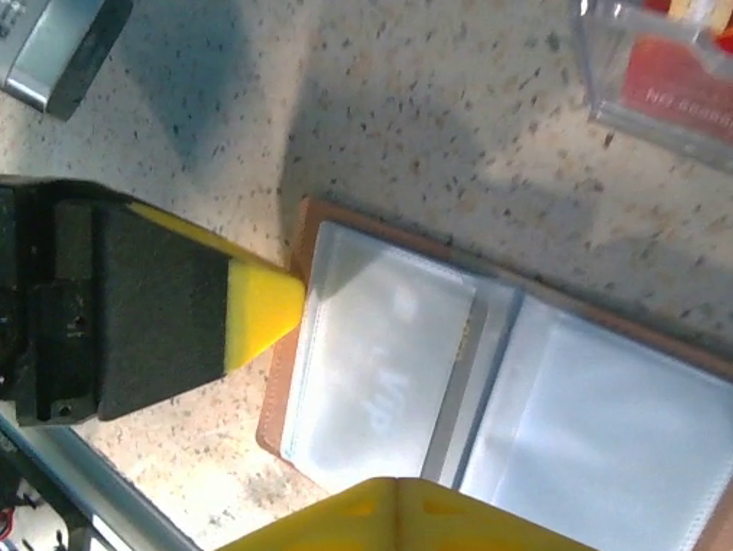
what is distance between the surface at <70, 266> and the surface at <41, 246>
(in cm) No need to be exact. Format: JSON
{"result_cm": 1}
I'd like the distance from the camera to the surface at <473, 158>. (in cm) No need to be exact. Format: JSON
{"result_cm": 16}
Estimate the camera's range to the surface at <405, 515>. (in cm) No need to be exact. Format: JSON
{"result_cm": 7}
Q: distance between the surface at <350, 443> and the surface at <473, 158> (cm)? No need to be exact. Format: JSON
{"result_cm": 10}
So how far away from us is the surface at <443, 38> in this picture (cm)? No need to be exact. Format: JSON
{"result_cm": 16}
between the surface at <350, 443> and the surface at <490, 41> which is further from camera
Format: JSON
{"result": "surface at <350, 443>"}
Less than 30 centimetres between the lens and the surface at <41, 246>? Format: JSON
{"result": true}
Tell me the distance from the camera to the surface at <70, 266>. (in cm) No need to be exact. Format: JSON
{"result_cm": 15}
